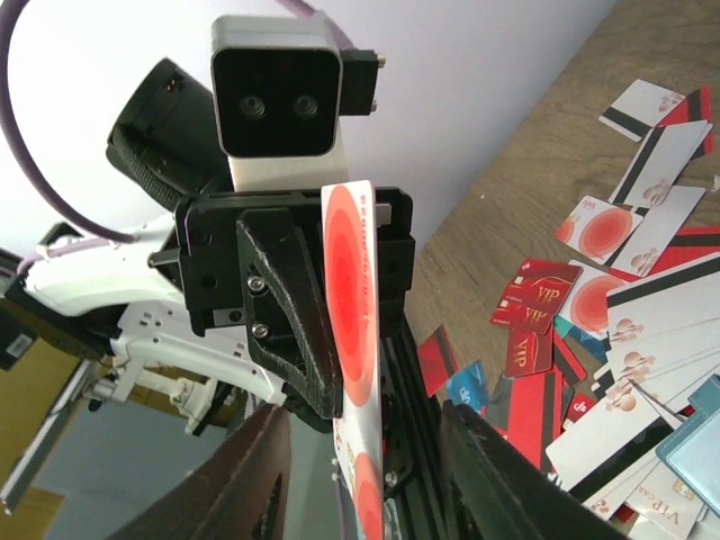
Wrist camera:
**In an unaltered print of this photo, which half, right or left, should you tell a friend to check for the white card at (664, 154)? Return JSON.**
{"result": "right"}

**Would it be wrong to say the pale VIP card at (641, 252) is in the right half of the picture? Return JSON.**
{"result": "no"}

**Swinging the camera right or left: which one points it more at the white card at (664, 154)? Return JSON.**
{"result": "right"}

